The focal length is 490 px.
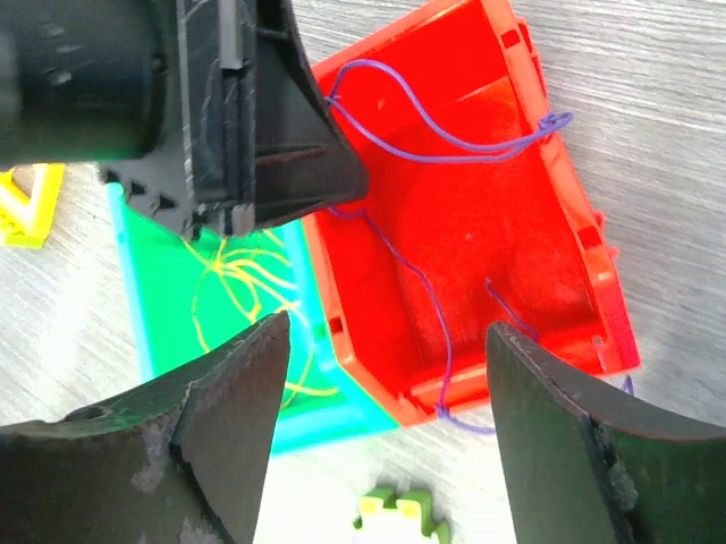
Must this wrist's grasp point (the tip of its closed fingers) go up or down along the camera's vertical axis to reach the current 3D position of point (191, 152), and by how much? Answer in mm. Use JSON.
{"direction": "up", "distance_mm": 49}

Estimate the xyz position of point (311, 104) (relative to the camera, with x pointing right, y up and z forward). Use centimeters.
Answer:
(-1.9, 6.2, 18.4)

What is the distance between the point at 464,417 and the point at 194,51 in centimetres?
22.6

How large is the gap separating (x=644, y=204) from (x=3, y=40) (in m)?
0.254

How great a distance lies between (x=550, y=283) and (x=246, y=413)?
194 mm

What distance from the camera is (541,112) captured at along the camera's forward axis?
0.625 feet

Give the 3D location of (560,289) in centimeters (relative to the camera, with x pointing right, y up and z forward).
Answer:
(10.5, -0.9, 25.3)

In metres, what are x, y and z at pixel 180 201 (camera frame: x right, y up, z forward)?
(-0.052, 0.020, 0.145)

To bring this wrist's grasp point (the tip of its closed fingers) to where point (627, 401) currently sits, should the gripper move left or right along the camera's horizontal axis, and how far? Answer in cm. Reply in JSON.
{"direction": "right", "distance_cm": 3.9}

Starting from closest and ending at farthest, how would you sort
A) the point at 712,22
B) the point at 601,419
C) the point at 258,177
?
the point at 601,419 → the point at 258,177 → the point at 712,22

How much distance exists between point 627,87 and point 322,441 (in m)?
0.250

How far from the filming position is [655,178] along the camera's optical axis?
0.778 ft

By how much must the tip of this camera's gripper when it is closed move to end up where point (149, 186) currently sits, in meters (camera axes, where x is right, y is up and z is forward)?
(-0.073, 0.044, 0.006)

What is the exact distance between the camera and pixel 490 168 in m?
0.274

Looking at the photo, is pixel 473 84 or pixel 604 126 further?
pixel 473 84

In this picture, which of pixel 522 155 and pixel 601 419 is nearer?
pixel 601 419

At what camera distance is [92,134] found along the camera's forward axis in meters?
0.127

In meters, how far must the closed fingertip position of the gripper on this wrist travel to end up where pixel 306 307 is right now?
0.087

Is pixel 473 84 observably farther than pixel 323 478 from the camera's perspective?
No

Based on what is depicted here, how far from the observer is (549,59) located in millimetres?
264

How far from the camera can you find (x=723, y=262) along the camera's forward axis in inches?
8.73

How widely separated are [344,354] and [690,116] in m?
0.206

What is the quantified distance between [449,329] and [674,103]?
0.165 meters

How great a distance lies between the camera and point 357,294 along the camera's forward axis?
242mm

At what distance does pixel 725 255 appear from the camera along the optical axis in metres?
0.221

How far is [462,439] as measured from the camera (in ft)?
0.895

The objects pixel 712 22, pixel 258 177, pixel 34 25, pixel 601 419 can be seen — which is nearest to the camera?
pixel 601 419
